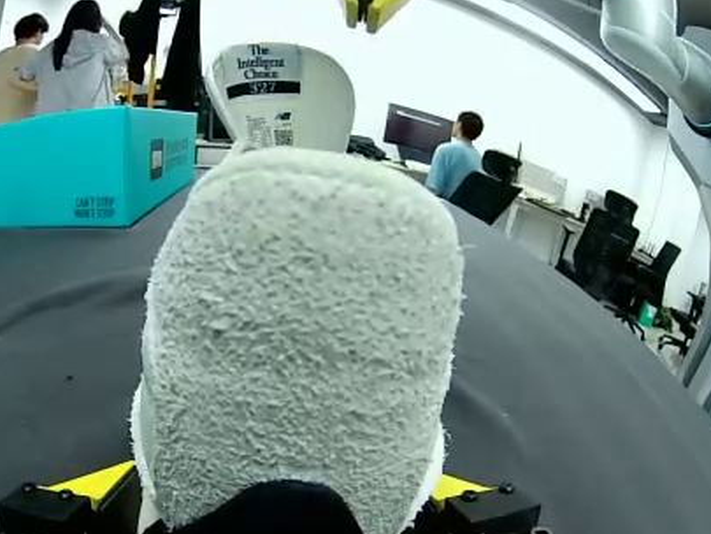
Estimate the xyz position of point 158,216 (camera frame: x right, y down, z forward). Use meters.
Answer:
(-0.237, -0.069, 0.409)

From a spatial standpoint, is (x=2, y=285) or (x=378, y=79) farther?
(x=378, y=79)

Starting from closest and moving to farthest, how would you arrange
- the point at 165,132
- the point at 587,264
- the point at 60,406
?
1. the point at 60,406
2. the point at 165,132
3. the point at 587,264

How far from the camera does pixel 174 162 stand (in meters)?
0.518

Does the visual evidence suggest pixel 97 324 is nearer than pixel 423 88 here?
Yes

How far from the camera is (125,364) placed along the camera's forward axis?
0.521ft

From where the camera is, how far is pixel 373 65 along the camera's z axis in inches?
113.27

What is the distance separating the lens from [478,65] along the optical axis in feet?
9.918

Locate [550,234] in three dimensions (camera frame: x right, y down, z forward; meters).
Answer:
(2.081, -0.413, 3.549)

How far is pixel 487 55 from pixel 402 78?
0.950m

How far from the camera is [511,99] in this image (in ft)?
10.440

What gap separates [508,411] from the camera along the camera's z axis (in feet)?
0.646

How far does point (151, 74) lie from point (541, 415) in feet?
8.452

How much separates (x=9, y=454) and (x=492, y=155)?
2.160 meters

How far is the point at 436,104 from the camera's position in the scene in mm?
3095

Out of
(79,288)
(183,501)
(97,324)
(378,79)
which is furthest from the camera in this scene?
(378,79)

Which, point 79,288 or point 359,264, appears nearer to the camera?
point 359,264

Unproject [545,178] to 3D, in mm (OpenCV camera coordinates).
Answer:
(2053, -996, 3530)

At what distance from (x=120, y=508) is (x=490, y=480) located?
0.152 meters

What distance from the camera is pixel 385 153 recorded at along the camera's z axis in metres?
2.834

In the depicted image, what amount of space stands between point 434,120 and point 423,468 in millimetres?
3307

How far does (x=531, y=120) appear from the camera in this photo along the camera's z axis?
3290 mm

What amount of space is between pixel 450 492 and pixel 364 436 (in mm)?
43
